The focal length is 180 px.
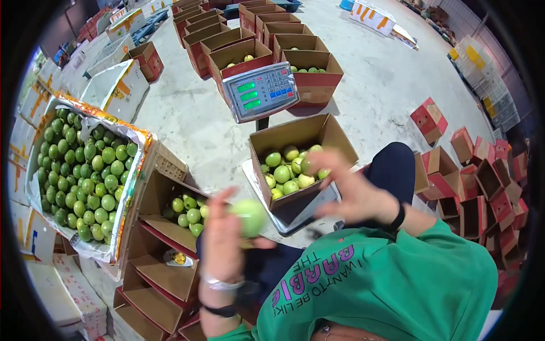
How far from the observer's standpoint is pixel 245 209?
0.24 meters

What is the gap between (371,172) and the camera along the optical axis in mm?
451

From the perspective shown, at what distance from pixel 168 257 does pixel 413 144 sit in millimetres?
1617

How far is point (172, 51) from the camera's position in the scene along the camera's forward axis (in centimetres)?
110.2

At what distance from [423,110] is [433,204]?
2.292ft

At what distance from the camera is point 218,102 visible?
91.4cm

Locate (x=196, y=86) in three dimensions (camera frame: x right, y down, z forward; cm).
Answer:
(-50.8, -54.8, 94.9)

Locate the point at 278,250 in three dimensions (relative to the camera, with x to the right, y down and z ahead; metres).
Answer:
(0.007, 0.199, 0.406)

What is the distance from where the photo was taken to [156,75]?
0.95 m

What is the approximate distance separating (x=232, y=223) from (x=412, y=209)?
0.979 ft

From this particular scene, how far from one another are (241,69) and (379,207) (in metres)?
0.76

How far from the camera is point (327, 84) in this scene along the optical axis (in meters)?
0.76

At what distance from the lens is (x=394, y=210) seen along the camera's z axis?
0.23m

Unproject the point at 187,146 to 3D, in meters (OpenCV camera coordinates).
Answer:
(-0.463, -0.132, 0.835)

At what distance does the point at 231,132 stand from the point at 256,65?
0.37 m

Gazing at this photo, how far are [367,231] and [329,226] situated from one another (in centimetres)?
43.2

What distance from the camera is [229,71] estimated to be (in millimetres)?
667

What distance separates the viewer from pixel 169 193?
0.64 meters
